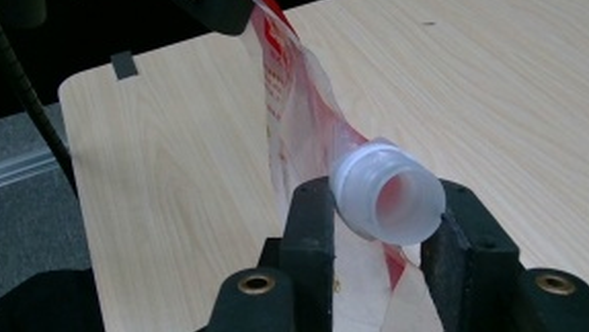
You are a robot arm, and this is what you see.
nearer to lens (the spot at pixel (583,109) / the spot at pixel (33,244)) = the spot at pixel (583,109)
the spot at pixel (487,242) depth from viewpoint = 71 mm
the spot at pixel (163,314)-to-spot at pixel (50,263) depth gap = 788 mm
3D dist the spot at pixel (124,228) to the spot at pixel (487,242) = 313 mm
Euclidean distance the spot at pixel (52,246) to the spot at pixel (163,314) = 955 mm
